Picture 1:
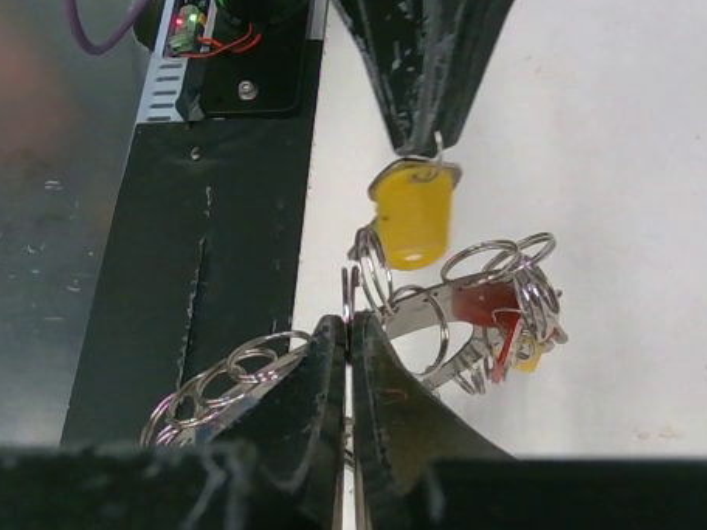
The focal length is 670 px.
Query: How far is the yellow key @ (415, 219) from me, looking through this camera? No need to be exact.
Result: 18 cm
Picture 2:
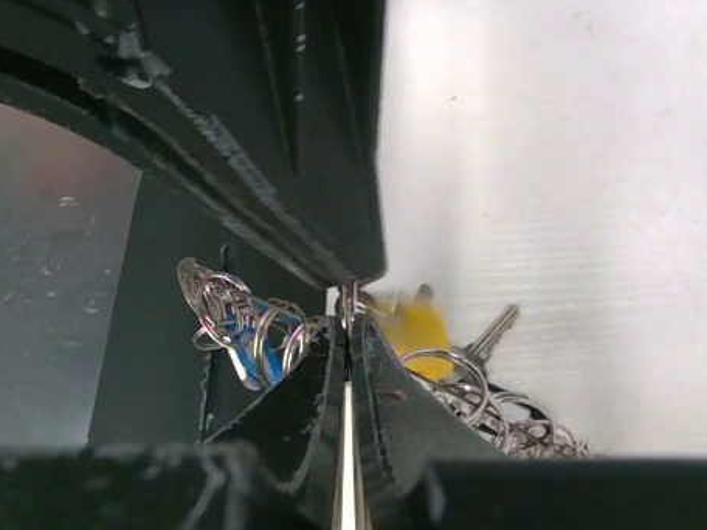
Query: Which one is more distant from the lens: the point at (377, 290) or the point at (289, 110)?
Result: the point at (377, 290)
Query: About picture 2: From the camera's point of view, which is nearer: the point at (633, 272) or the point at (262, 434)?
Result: the point at (262, 434)
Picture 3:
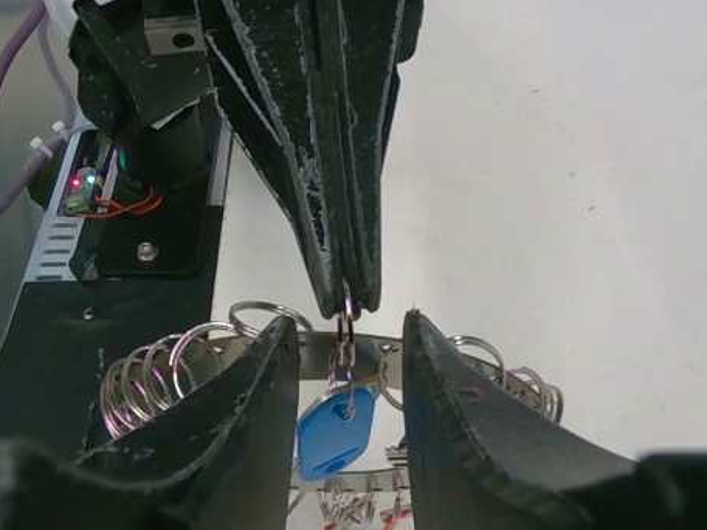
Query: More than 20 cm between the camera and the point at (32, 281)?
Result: yep
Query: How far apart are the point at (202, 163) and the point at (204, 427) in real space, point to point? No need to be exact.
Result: 43 cm
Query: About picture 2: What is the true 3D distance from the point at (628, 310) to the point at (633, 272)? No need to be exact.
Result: 2 cm
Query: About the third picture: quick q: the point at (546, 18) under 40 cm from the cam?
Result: nope
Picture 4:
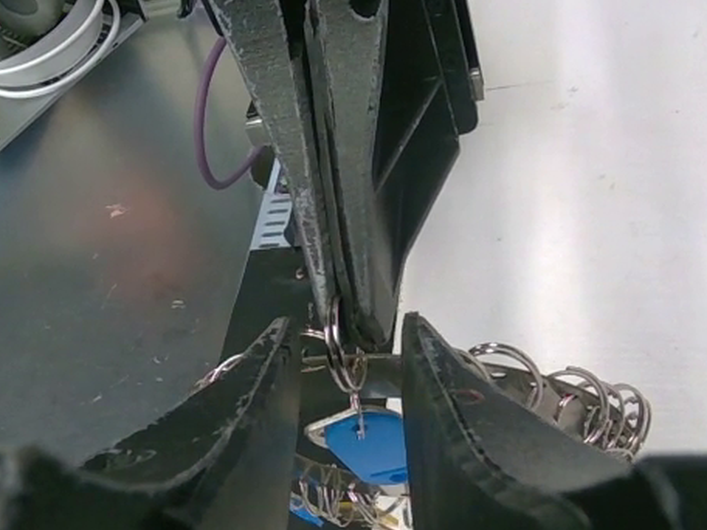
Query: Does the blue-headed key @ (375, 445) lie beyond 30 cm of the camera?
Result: nope
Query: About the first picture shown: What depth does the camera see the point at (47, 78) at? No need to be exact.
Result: 49 cm
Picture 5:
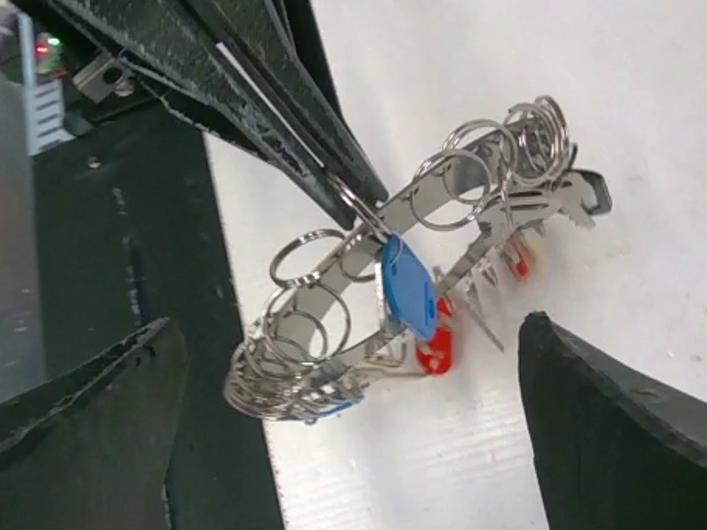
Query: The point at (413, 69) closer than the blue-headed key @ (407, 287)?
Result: nope
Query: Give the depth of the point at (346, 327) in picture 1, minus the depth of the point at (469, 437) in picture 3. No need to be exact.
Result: 6 cm
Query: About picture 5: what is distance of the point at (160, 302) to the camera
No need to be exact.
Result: 40 cm
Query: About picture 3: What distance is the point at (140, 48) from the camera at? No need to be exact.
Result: 39 cm
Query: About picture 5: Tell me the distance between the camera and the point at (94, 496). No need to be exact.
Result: 10 cm
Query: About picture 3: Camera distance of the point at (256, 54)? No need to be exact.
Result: 14 cm
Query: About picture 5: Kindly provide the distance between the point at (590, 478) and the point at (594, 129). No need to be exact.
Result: 30 cm
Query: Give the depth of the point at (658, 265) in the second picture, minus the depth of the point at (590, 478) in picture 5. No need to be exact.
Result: 21 cm
